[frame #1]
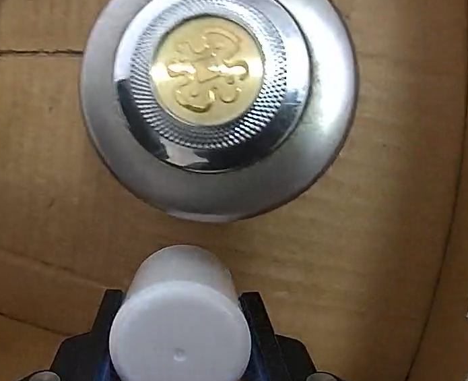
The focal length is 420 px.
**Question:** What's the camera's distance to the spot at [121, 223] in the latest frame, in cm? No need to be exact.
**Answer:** 14

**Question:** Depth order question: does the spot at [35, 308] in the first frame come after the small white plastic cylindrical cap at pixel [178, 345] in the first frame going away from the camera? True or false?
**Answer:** True.

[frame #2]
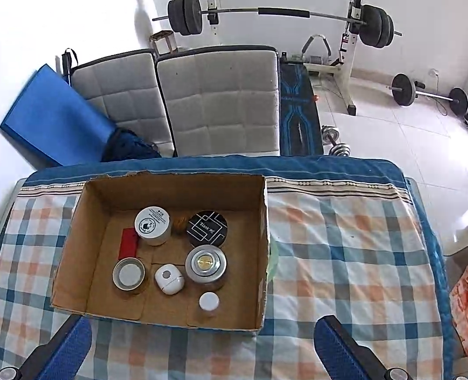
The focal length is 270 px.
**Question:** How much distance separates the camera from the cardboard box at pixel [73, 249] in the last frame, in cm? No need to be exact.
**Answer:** 40

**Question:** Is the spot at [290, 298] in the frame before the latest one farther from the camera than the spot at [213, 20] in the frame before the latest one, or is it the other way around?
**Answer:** spot at [290, 298] in the frame before the latest one

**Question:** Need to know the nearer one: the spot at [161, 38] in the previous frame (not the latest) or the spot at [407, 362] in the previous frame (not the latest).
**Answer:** spot at [161, 38] in the previous frame (not the latest)

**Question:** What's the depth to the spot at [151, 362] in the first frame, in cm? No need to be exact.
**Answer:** 8

